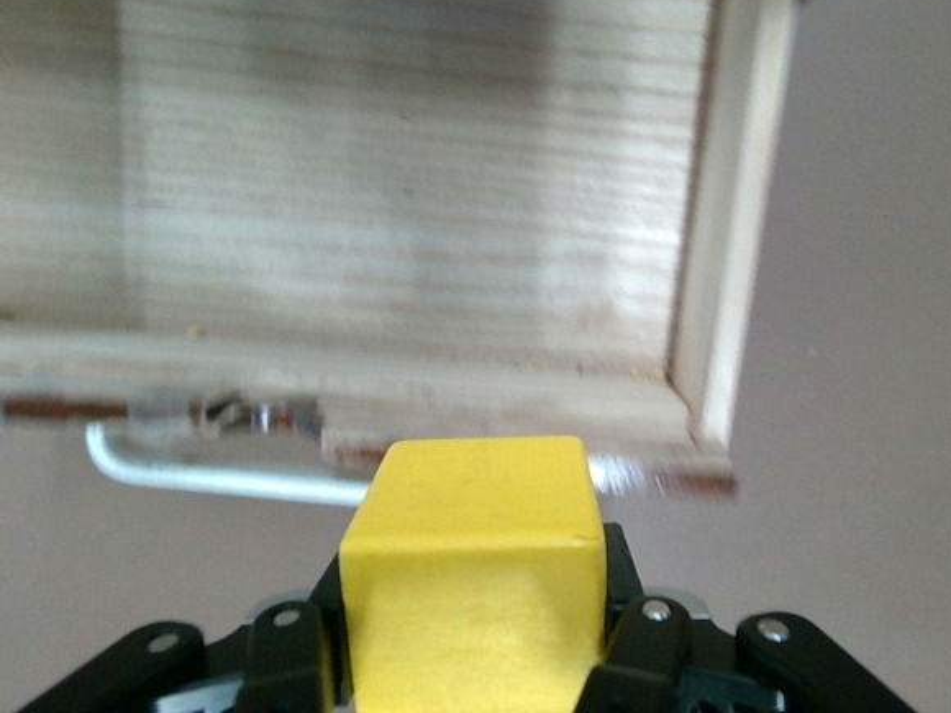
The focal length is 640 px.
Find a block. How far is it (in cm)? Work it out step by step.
Pixel: (471, 553)
Opposite edges: (341, 575), (604, 575)
Size in pixels = 604 - 341 = 263 px
Physical size ≈ 4.9 cm
Distance = focal length · physical size / size in pixels = 640 · 4.9 / 263 = 11.9 cm
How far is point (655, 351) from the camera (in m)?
0.273
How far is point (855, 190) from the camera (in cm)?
37.0
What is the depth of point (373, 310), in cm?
27.1
